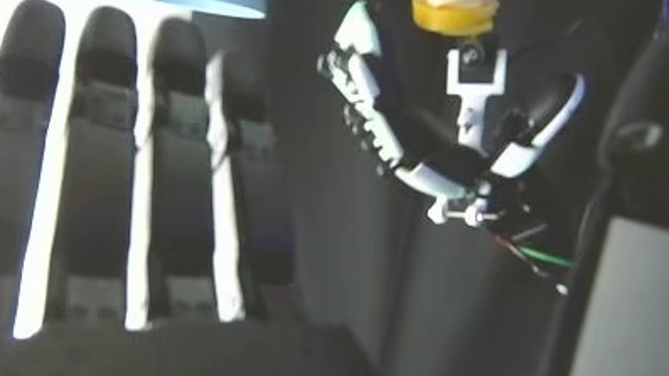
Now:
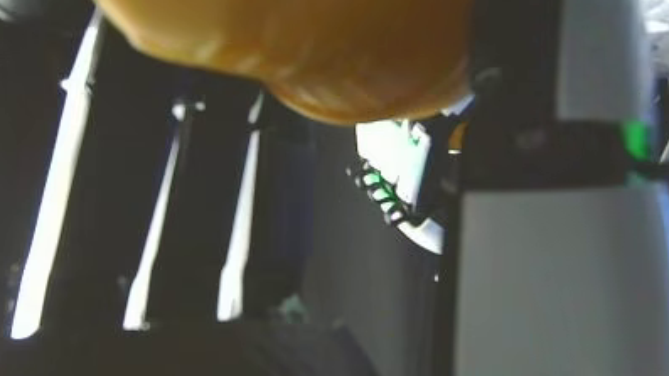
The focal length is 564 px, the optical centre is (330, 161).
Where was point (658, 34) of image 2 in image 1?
out of view
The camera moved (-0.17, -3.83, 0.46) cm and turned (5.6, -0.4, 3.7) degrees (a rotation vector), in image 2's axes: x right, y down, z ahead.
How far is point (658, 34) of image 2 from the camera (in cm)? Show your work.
Match in image 1: out of view, so can't triangulate
Depth by eye ≈ 22.5 cm
